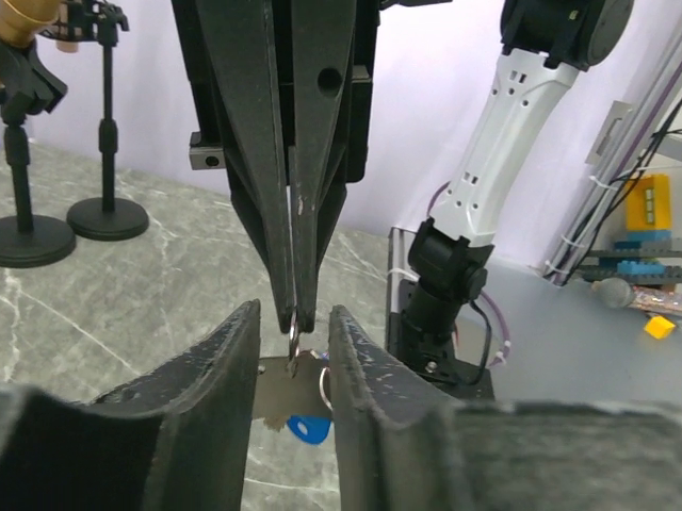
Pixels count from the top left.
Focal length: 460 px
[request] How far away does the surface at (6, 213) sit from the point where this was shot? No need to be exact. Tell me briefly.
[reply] Depth: 24 inches.
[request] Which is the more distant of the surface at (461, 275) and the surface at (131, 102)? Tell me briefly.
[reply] the surface at (131, 102)
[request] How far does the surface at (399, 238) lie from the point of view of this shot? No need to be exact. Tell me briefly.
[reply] It's about 32 inches away.
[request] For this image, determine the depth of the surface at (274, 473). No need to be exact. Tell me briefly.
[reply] The surface at (274, 473) sits about 15 inches away.
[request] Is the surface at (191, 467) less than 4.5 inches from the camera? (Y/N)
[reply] Y
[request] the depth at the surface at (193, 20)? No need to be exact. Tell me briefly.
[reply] Somewhere near 6 inches.
